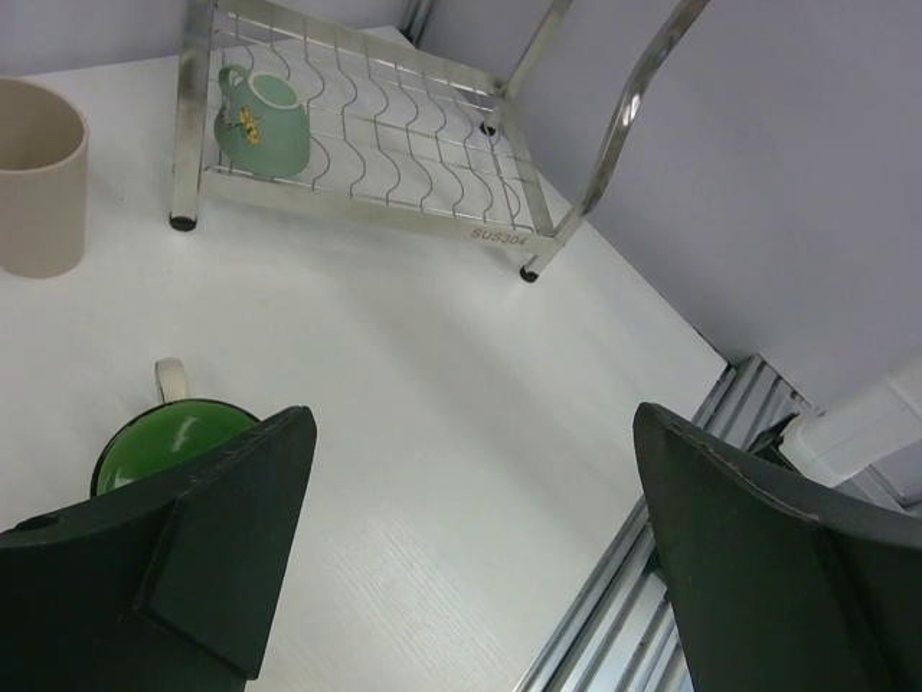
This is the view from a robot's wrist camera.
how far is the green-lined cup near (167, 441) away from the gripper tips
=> 29 centimeters
